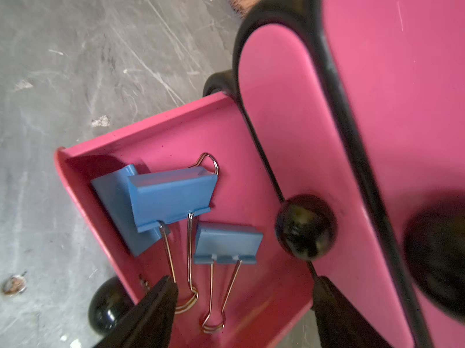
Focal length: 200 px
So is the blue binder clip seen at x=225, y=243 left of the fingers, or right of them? Left
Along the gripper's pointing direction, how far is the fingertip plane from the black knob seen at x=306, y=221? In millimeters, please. ~10 millimeters
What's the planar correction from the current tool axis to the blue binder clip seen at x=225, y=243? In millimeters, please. Left: 13 millimeters, then down: 25 millimeters
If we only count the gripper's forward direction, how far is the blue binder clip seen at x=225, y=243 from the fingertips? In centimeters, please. ~5.1 centimeters
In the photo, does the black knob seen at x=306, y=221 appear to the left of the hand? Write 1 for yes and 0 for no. 0
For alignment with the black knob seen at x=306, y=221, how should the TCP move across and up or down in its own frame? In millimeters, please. Right: 30 millimeters, then up: 29 millimeters
